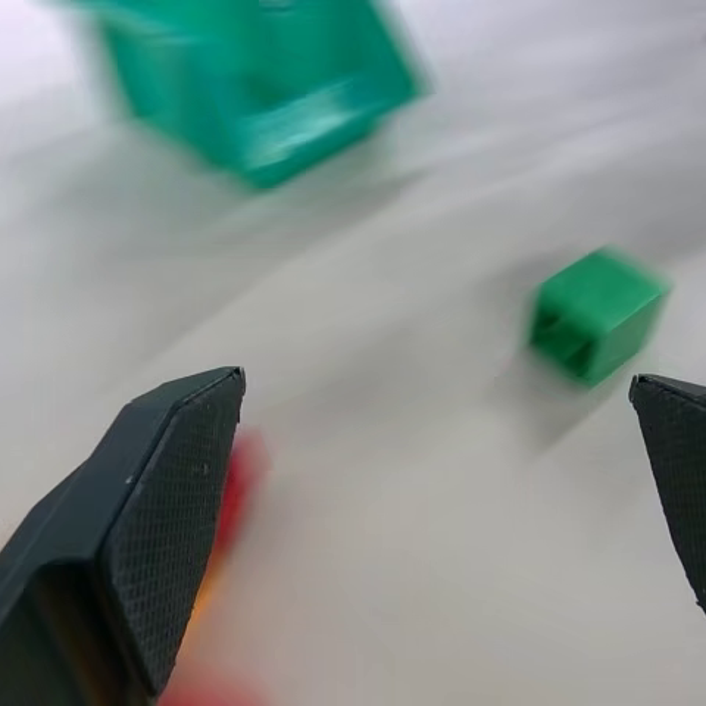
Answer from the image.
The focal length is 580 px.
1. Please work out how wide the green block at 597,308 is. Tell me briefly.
1.7 inches
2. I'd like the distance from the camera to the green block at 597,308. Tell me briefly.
Approximately 7.9 inches.
